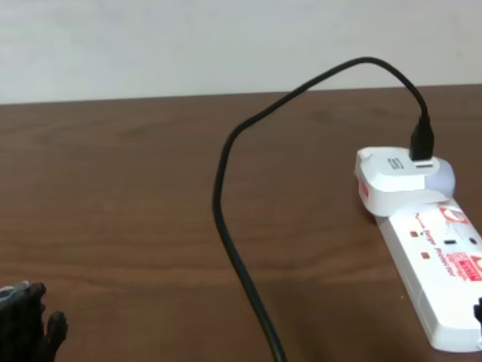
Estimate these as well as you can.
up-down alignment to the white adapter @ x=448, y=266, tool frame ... Down 11.6 cm.
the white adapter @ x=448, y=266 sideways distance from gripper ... Right 12.9 cm.
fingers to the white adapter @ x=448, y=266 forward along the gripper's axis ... 16.9 cm.
